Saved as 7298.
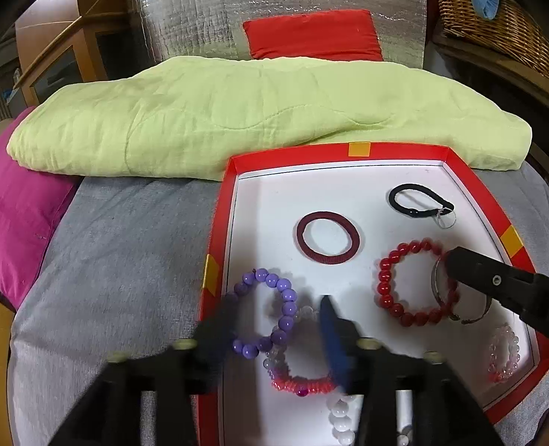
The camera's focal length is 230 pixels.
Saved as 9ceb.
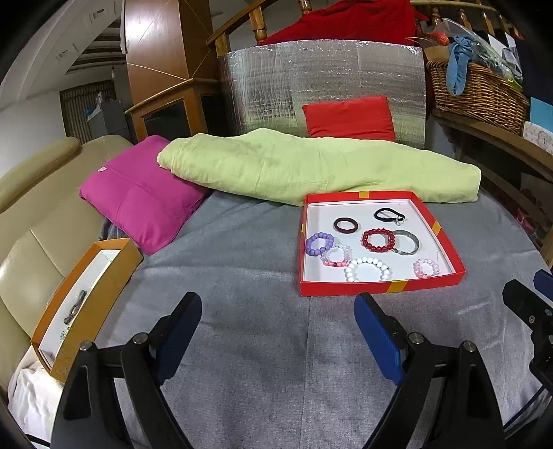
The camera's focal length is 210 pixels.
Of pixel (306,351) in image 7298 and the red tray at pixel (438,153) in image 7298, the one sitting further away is the red tray at pixel (438,153) in image 7298.
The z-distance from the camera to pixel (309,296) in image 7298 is 14.5 centimetres.
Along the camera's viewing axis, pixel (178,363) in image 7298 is 6.3 centimetres out.
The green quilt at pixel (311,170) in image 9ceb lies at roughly 47.5 centimetres from the camera.
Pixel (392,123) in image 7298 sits 22.7 centimetres from the camera.
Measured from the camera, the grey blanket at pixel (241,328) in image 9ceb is 26.4 centimetres away.
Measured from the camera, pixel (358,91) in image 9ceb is 77.2 centimetres away.
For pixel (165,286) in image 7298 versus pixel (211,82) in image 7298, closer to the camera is pixel (165,286) in image 7298.
